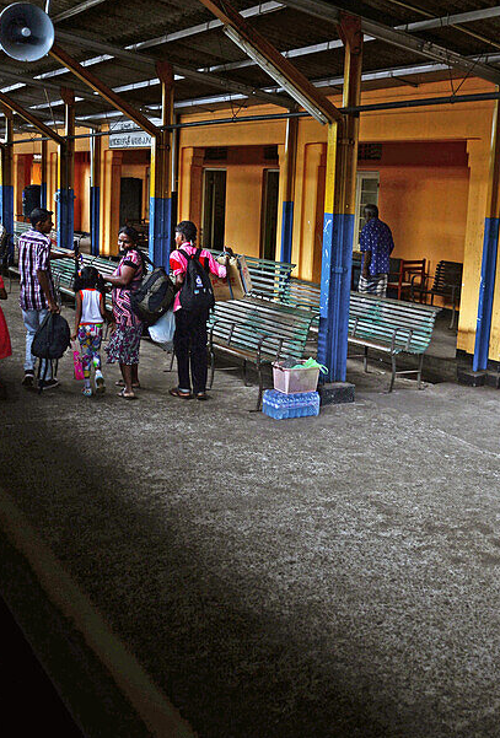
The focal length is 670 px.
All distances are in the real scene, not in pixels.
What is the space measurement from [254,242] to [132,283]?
10.1 meters

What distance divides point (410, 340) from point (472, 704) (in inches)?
225

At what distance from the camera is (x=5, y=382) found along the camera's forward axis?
25.7ft

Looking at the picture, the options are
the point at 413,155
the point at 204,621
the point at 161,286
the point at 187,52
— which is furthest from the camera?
the point at 413,155

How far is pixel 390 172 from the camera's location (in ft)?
45.4

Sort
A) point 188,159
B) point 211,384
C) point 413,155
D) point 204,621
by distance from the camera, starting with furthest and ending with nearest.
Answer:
1. point 188,159
2. point 413,155
3. point 211,384
4. point 204,621

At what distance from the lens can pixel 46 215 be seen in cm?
694

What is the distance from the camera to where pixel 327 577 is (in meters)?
4.21

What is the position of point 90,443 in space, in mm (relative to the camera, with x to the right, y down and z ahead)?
(-1397, 625, 6076)

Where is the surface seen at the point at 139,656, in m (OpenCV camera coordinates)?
(-0.52, 1.33, 3.42)

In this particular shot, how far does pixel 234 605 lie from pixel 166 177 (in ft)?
33.3

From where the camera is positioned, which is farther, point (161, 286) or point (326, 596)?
point (161, 286)

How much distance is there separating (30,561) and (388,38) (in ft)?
25.2

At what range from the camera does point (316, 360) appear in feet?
27.6

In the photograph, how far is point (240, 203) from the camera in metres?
16.9

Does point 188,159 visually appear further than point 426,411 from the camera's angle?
Yes

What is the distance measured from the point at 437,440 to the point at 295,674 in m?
3.94

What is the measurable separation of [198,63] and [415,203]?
5.26 m

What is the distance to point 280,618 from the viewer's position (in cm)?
381

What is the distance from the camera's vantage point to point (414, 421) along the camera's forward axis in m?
7.46

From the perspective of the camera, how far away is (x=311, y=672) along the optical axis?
3.43 metres

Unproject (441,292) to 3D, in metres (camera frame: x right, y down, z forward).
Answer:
(3.79, -1.53, 13.11)

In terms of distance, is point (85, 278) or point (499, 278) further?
point (499, 278)
